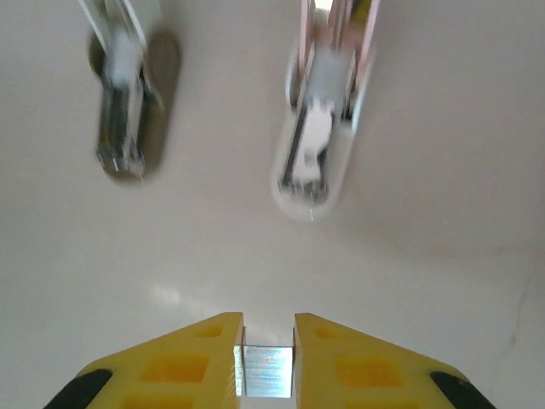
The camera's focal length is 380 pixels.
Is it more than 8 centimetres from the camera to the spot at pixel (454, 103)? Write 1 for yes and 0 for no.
1
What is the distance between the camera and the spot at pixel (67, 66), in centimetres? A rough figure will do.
Somewhere near 17 centimetres.
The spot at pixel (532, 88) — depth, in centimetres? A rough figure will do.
It's roughly 13 centimetres from the lens.
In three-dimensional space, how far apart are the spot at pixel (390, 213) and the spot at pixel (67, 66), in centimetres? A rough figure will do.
They're about 16 centimetres apart.
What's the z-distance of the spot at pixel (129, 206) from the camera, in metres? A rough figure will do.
Somewhere near 0.17 metres.
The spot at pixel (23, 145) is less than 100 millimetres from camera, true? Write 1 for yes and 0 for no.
0
